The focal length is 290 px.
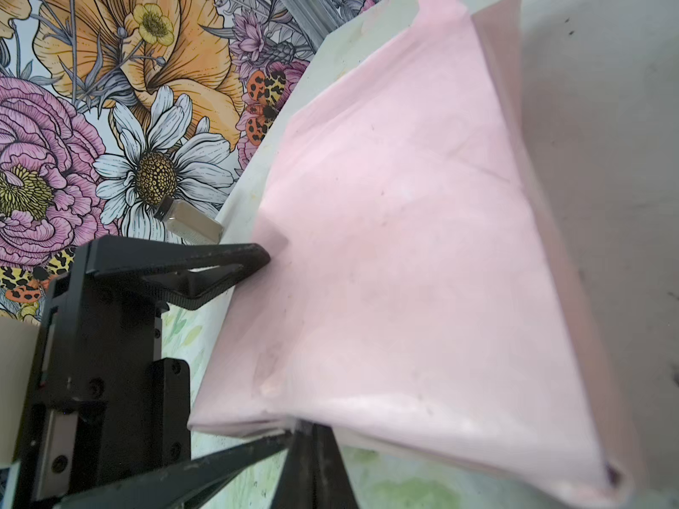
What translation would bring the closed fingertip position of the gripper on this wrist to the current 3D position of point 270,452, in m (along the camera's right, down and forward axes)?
(-0.014, 0.010, 0.005)

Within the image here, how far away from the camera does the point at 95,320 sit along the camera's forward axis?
0.118m

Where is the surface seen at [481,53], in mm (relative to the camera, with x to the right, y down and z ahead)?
(42, -56, 93)

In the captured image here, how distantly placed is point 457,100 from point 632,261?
0.086m

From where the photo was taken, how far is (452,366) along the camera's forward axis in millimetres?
57

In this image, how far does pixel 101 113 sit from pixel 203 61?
211 mm

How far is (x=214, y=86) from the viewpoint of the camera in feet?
1.897

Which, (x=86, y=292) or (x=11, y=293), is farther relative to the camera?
(x=11, y=293)

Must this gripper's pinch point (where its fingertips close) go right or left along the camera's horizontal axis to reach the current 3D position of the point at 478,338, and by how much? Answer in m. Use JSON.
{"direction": "right", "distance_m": 0.036}

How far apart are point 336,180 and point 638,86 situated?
138 mm

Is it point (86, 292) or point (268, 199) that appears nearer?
point (86, 292)

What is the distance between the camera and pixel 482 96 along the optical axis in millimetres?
83

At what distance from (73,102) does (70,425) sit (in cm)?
60.9

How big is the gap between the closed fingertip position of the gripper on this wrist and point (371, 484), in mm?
69

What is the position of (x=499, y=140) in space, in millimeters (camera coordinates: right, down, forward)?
(37, -25, 72)

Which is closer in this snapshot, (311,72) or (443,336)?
(443,336)

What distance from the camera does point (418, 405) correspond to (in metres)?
0.058

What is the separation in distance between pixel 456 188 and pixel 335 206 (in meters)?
0.050

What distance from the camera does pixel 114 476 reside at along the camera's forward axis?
109 mm

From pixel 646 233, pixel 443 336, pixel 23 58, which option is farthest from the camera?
pixel 23 58

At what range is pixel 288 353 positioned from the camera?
0.299ft

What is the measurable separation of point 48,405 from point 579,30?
309mm

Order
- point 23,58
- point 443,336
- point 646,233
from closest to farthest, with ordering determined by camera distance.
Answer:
point 443,336 < point 646,233 < point 23,58

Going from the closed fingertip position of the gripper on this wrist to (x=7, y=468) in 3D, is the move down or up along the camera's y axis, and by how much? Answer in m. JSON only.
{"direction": "down", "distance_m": 0.026}

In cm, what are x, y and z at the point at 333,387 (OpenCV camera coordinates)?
(-0.2, 3.3, 7.3)

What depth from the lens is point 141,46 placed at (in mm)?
504

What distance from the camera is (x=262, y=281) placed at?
0.133 m
